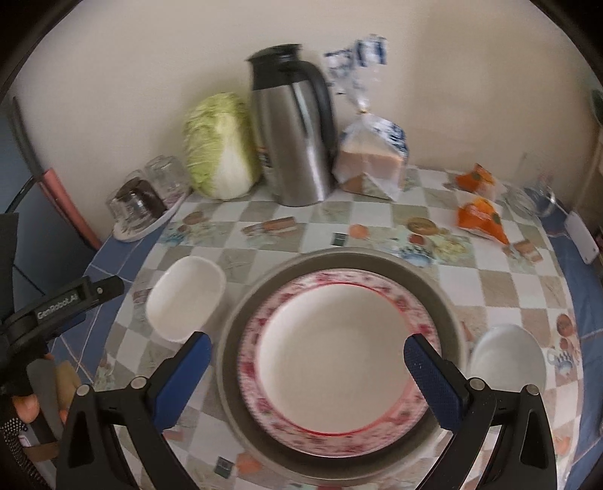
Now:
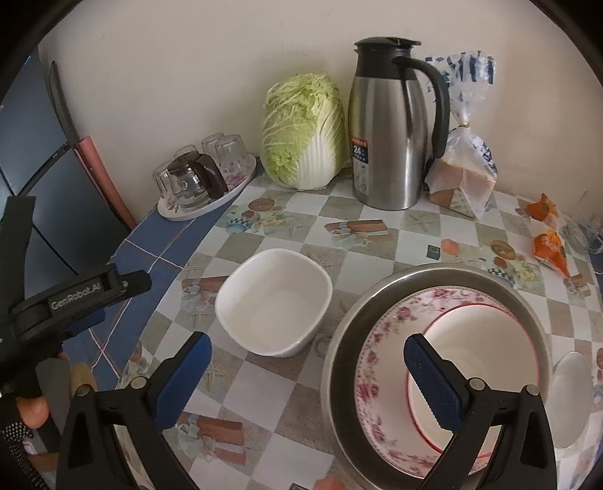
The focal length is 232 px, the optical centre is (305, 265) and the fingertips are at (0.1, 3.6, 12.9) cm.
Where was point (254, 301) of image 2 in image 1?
[180, 303]
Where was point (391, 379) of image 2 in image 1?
[265, 356]
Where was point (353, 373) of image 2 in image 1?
[236, 353]
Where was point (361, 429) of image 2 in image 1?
[244, 402]
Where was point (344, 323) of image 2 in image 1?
[233, 312]
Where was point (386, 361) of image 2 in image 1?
[266, 342]
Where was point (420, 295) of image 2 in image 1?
[302, 281]
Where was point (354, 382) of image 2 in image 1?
[236, 360]
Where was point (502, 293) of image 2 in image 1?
[395, 270]
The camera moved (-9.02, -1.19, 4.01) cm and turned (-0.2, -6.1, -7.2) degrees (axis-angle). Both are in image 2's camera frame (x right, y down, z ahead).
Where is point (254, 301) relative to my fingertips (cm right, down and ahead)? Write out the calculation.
Match in image 1: (180, 303)
Lens distortion: too large to triangulate
Depth ≈ 27.4 cm
Right of the camera ≈ -6.2 cm
Down from the camera ≈ 4.3 cm
Offset = (right, down, depth) - fingertips = (-6.2, 4.3, 27.4) - (0.1, 3.6, 12.9) = (-6.3, 0.7, 14.5) cm
Between the fingers? no
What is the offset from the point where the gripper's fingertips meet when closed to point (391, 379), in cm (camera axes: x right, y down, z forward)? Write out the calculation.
Match in image 1: (265, 356)
Lens distortion: too large to triangulate
Depth ≈ 18.2 cm
Right of the camera ≈ 7.7 cm
Down from the camera ≈ 10.3 cm
Offset = (right, down, depth) - fingertips = (7.7, 10.3, 18.2) - (0.1, 3.6, 12.9) = (7.6, 6.7, 5.3) cm
Between the fingers? no
